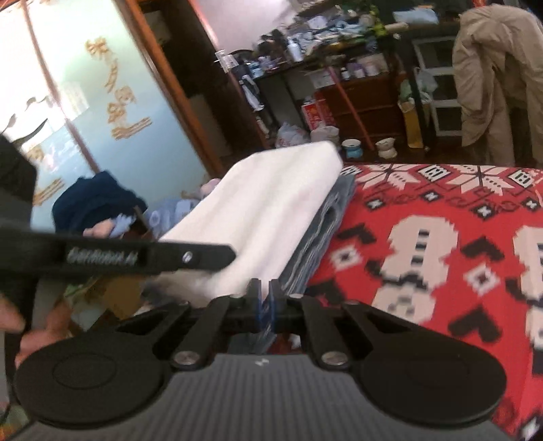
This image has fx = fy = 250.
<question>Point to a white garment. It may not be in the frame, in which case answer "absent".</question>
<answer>(x=272, y=210)</answer>
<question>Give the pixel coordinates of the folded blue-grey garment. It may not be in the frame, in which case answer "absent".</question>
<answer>(x=326, y=234)</answer>
